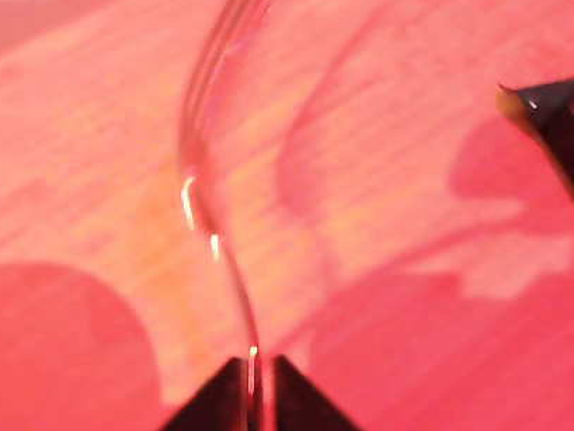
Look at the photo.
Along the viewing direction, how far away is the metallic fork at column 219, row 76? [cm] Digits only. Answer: 22.4
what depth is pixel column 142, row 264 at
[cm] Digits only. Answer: 18.1
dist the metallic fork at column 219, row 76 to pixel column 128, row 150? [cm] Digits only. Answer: 4.4
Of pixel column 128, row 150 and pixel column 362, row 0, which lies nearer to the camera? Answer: pixel column 128, row 150
